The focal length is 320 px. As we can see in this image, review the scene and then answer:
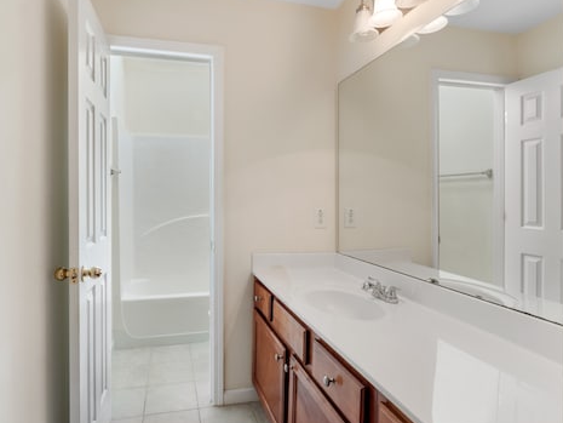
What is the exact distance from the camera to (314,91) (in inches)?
79.1

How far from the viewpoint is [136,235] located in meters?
2.96

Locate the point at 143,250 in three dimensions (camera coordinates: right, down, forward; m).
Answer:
(-1.33, 0.37, 3.00)

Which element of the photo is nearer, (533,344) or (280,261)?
(533,344)

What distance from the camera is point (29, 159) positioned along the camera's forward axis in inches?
38.7

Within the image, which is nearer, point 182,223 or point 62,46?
point 62,46

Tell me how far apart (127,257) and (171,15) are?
2.11m

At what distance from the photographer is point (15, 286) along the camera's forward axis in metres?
0.90

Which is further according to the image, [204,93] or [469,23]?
[204,93]

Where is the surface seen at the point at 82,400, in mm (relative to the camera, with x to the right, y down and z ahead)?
(-754, 711, 1184)

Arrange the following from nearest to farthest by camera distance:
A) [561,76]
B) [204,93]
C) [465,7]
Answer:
[561,76] < [465,7] < [204,93]

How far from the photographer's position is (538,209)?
1.06 metres

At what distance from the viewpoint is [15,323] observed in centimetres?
91

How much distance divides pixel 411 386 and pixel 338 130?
61.1 inches

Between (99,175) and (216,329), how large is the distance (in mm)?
1071

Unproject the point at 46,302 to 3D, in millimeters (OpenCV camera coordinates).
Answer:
(-896, 344, 1158)

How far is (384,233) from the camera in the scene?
1.75m

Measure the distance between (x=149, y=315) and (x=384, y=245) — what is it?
75.9 inches

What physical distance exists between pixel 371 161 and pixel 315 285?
2.40ft

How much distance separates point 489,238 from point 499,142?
0.33 meters

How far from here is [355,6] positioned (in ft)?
6.04

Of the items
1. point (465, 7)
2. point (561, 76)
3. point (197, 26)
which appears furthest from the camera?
point (197, 26)

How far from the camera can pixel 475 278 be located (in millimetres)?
1260
